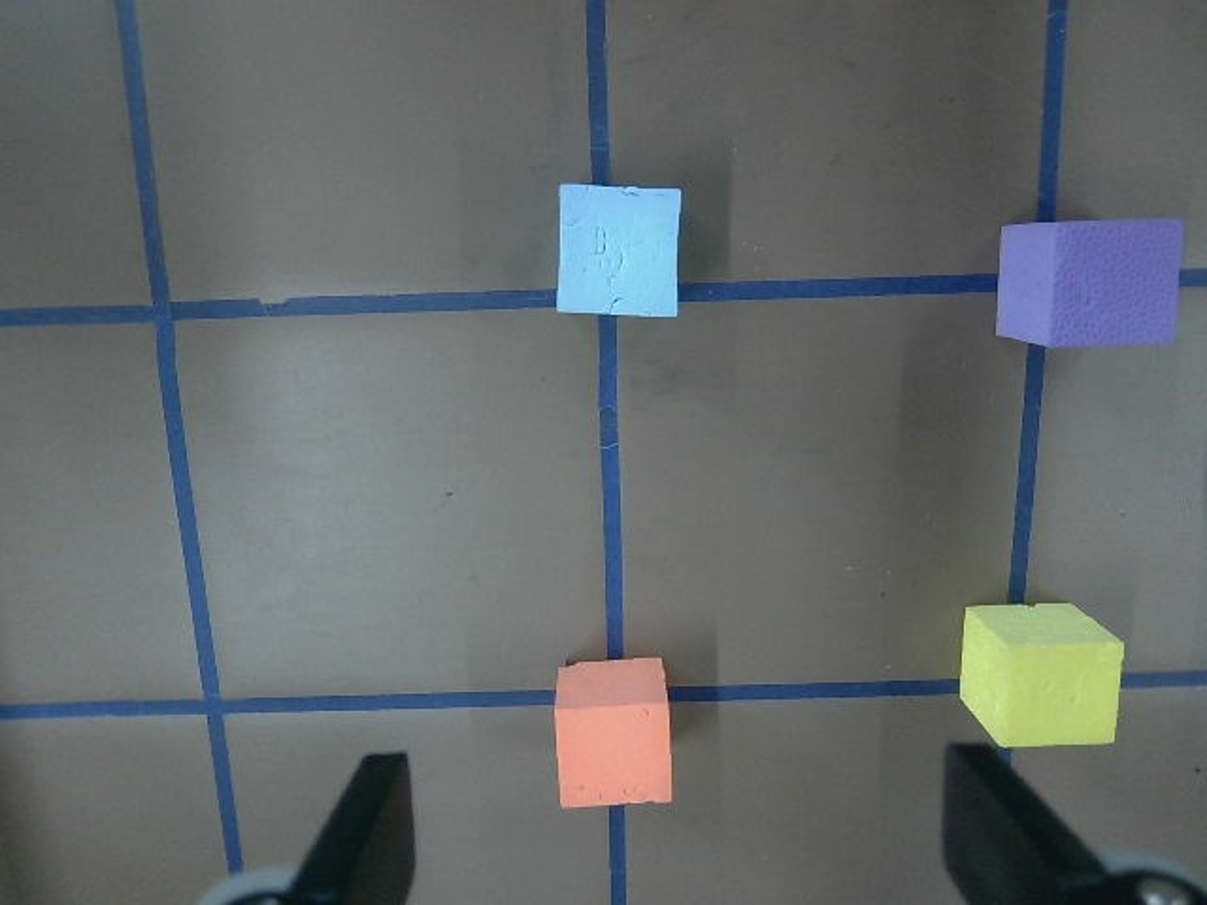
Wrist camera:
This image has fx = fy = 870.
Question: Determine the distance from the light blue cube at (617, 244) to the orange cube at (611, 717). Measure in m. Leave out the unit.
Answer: 0.244

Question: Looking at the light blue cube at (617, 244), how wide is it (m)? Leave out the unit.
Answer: 0.055

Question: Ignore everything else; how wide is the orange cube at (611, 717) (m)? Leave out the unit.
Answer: 0.059

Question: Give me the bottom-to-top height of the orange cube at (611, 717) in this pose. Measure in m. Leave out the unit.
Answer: 0.064

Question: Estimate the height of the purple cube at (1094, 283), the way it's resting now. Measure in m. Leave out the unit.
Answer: 0.065

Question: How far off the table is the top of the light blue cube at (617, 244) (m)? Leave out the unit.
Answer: 0.057

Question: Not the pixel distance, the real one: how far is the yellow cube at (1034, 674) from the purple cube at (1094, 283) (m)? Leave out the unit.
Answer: 0.203

